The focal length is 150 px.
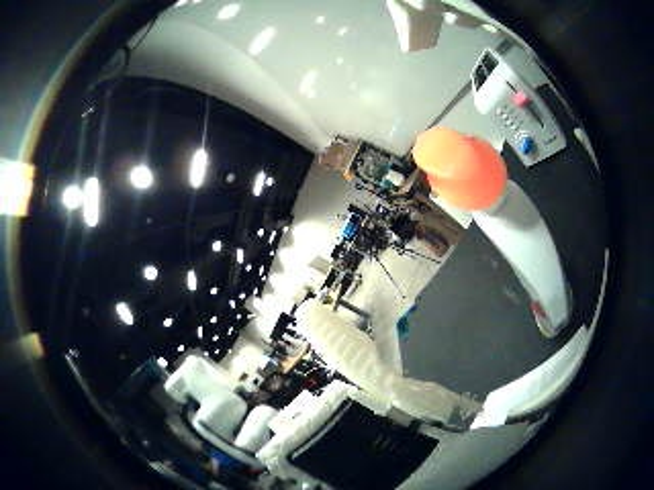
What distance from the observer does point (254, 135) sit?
320.7 centimetres

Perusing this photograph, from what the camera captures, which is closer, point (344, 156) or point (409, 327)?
point (409, 327)

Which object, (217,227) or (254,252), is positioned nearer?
(217,227)

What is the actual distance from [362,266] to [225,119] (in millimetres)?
5848

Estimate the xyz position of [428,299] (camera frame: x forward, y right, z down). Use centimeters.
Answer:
(36.6, 28.8, 15.7)

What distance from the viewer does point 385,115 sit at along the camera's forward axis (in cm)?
92.6

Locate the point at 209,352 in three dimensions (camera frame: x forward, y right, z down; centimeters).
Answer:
(484.8, -512.7, 488.6)

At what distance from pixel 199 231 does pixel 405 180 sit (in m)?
4.38

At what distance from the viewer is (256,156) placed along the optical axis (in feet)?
12.09

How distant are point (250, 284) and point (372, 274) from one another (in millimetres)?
5541

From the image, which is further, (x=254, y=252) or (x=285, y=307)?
(x=285, y=307)

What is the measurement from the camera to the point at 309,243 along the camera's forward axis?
6839 millimetres

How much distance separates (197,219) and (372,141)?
3856 mm

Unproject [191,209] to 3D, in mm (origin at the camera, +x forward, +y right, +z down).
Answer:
(2506, -2749, -689)

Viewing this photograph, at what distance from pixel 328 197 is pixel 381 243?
320.7 cm

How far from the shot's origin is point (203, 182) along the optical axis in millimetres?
2678

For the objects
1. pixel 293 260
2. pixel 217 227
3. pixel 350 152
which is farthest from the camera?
pixel 293 260

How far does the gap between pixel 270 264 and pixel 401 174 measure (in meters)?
7.47

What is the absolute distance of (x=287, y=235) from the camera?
7.22 metres

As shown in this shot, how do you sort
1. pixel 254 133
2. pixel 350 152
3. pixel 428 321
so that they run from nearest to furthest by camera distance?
pixel 428 321 → pixel 350 152 → pixel 254 133

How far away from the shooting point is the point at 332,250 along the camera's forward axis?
20.812 feet

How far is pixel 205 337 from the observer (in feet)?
14.81

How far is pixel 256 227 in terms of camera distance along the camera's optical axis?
5328 millimetres
